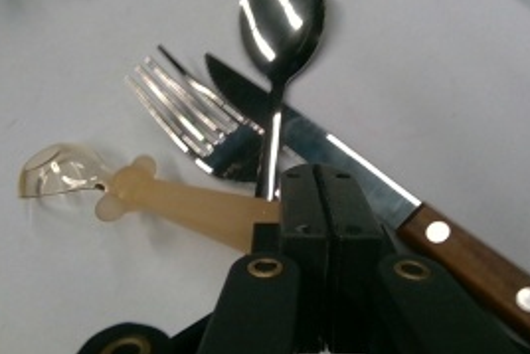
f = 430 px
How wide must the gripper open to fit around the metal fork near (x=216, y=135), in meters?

0.025 meters

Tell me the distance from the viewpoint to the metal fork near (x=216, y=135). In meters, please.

0.161 meters

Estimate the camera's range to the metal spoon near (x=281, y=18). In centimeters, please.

17.3 centimeters

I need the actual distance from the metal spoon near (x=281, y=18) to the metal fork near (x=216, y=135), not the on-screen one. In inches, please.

2.2 inches

